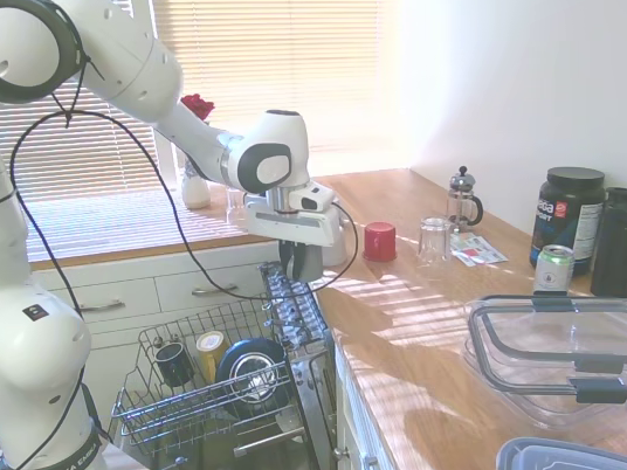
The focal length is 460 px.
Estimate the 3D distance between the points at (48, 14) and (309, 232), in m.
0.550
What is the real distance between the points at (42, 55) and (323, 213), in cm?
51.4
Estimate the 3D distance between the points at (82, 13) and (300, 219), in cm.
49.3
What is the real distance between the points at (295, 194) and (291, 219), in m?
0.069
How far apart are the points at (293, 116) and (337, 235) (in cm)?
23.8
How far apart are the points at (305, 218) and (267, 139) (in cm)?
17.9
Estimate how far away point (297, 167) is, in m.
0.838
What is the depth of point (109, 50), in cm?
54.8
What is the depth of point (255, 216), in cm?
93.8
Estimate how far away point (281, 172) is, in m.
0.792
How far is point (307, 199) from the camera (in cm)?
84.7
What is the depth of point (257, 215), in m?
0.937
